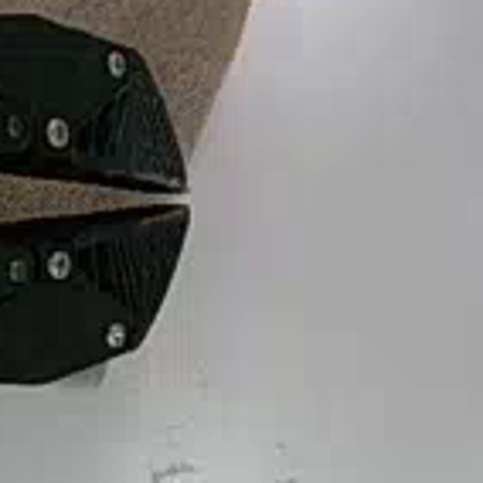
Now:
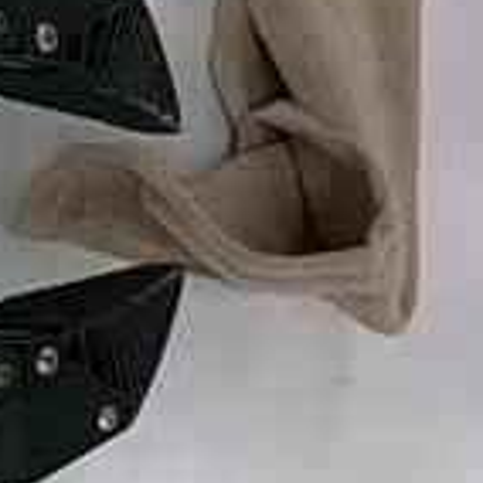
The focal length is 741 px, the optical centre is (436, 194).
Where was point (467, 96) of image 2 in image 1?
[418, 32]
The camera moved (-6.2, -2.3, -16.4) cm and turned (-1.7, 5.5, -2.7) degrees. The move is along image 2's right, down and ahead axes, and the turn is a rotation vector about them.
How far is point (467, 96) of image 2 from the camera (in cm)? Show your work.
Match in image 1: (418, 32)
Lens distortion: small
Without the rotation = (418, 32) rotated by (1.7, -5.5, 2.7) degrees = (354, 5)
Shift in x = 354 - 467 = -113 px
Pixels from centre = 354 - 436 = -82 px
Depth = (focal length * move right - pixels from centre * move ahead) / shift = (741 * (-6.2) - (-82) * (-16.4)) / (-113) = (-4594.2 - 1344.8) / (-113) = -5939 / (-113) = 52.6 cm
